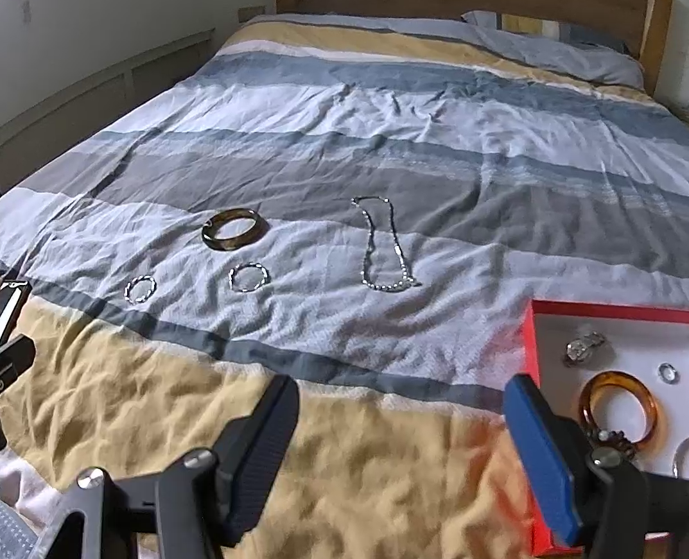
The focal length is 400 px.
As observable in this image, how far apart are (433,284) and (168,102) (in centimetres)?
93.1

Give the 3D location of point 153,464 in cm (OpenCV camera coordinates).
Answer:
(-14.9, 13.7, 24.9)

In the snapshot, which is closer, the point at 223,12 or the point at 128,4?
the point at 128,4

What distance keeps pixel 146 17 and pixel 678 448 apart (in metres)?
2.176

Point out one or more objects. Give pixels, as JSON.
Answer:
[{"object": "ring", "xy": [670, 373]}, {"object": "silver chain necklace", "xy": [383, 245]}, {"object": "brown bangle", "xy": [234, 228]}, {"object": "amber bangle", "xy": [619, 410]}]

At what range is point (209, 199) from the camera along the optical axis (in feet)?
1.702

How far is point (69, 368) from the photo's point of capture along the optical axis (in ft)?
1.057

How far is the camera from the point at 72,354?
334mm

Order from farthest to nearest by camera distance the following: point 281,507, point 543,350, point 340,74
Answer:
point 340,74 → point 543,350 → point 281,507

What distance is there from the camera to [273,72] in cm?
107.3

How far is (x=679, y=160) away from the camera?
609 millimetres

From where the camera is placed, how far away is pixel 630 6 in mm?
1054

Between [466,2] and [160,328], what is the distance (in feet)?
5.683

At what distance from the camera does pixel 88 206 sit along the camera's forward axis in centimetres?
53.9

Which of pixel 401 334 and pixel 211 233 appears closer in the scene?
pixel 401 334

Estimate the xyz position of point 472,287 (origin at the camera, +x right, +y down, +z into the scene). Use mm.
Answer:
(125, 8, 370)

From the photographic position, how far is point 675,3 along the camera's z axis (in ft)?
3.150

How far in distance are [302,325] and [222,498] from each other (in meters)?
0.275
